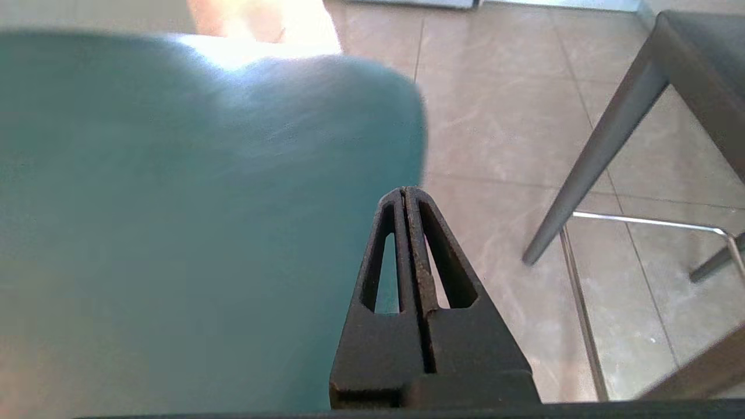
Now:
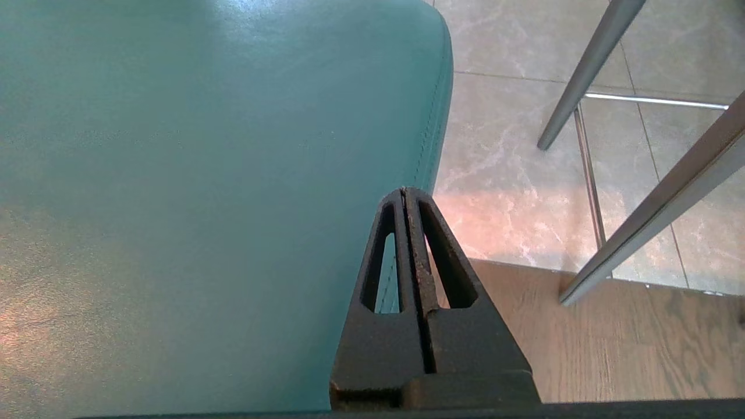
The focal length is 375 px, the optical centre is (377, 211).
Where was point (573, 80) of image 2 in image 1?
[557, 202]
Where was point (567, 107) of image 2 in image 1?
[552, 228]
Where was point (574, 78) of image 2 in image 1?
[558, 201]
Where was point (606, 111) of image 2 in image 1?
[590, 219]
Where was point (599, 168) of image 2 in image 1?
[590, 286]
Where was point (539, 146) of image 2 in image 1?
[524, 261]
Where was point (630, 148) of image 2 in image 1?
[620, 262]
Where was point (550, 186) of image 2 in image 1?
[539, 309]
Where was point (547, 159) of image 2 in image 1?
[534, 276]
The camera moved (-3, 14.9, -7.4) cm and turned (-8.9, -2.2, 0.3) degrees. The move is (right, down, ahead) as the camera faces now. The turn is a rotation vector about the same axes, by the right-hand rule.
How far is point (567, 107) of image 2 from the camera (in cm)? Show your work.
In image 1: (552, 228)
Lens distortion: small
Corrected for the turn = (552, 228) rotated by (8.9, 2.2, -0.3) degrees = (571, 168)
Parallax in y = 168 - 107 = 61 px
Pixels from centre = 168 - 211 = -43 px
Depth = (focal length · move down - pixels from centre · move ahead) / parallax = (375 · 14.9 - (-43) · (-7.4)) / 61 = (5587.5 - 318.2) / 61 = 5269.3 / 61 = 86.4 cm
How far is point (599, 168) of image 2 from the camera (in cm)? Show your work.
In image 1: (590, 286)
Lens distortion: small
Corrected for the turn = (590, 286) rotated by (8.9, 2.2, -0.3) degrees = (606, 227)
Parallax in y = 227 - 168 = 59 px
Pixels from centre = 227 - 211 = 16 px
Depth = (focal length · move down - pixels from centre · move ahead) / parallax = (375 · 14.9 - 16 · (-7.4)) / 59 = (5587.5 - (-118.4)) / 59 = 5705.9 / 59 = 96.7 cm
